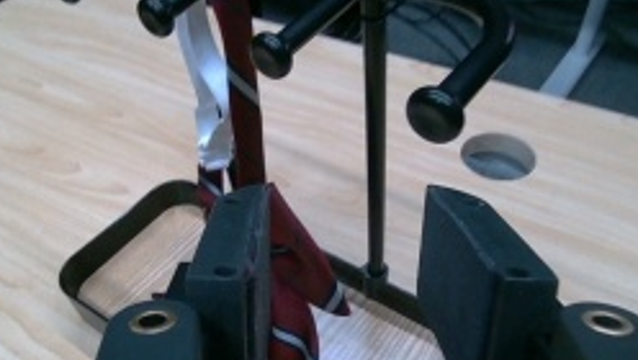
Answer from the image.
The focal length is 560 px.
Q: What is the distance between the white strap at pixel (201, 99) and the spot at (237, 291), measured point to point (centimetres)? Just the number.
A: 16.3
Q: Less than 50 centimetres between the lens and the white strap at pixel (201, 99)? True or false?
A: True
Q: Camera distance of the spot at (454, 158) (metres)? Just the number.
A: 0.389
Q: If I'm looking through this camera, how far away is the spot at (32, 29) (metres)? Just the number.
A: 0.561
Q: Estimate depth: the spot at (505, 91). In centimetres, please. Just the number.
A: 44.3
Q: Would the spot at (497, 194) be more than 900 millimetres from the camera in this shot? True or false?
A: False
